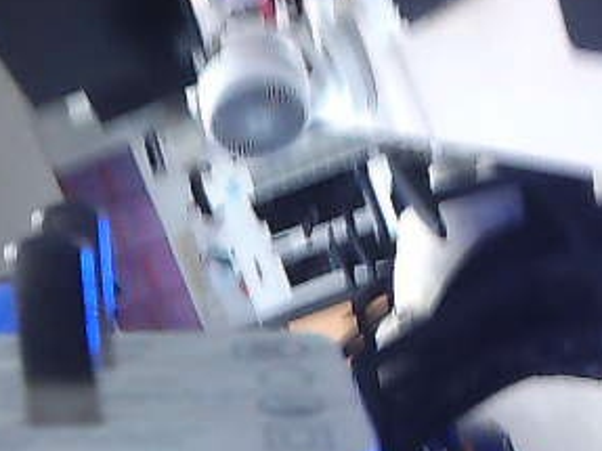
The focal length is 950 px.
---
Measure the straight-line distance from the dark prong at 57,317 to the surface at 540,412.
Just about 12.6 feet.

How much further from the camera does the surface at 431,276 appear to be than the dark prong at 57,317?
My estimate is 5.8 feet.

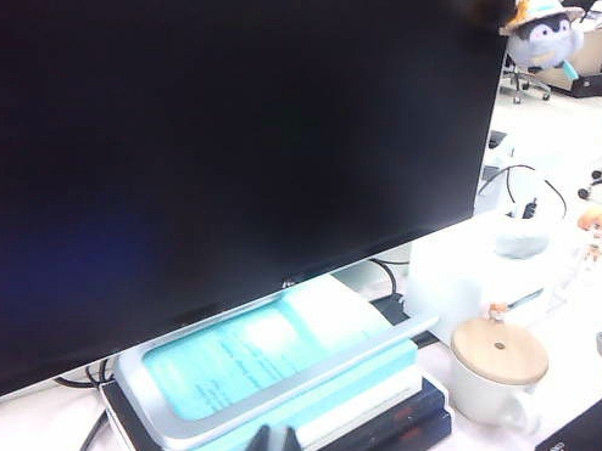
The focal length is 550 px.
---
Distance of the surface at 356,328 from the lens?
Its depth is about 1.9 feet.

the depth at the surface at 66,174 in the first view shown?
Somewhere near 18.0 feet.

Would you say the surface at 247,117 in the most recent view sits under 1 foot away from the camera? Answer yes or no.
no

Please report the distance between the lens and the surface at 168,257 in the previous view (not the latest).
Roughly 18.5 feet from the viewpoint.

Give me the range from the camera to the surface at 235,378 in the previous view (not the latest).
0.3 feet from the camera.

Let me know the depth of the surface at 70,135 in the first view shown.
Roughly 17.9 feet from the viewpoint.

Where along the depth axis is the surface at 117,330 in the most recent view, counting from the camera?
1.4 feet.

